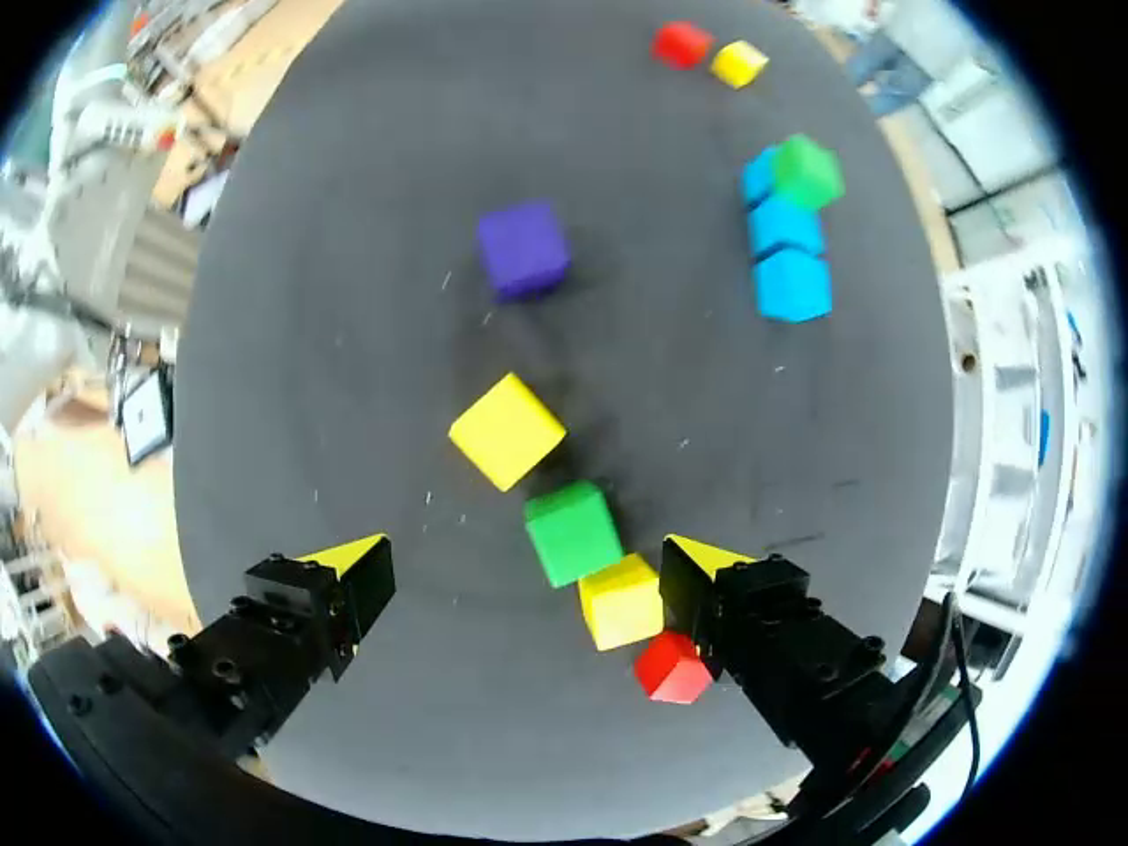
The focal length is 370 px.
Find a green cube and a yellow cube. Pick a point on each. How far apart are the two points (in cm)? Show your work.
Green cube: at (570, 524), depth ≈ 12.9 cm
Yellow cube: at (506, 430), depth ≈ 12.8 cm
Difference across the image ≈ 4.0 cm
Depth difference = 12.9 - 12.8 = 0.1 cm
Distance = sqrt(difference across the image^2 + depth difference^2) = sqrt(4.0^2 + 0.1^2) = 4.0 cm
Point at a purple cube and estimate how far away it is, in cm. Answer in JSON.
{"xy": [526, 259], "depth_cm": 12.9}
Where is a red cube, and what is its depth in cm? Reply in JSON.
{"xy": [672, 674], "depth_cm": 13.5}
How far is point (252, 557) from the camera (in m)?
0.148
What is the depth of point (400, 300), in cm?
15.5
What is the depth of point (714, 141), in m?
0.172
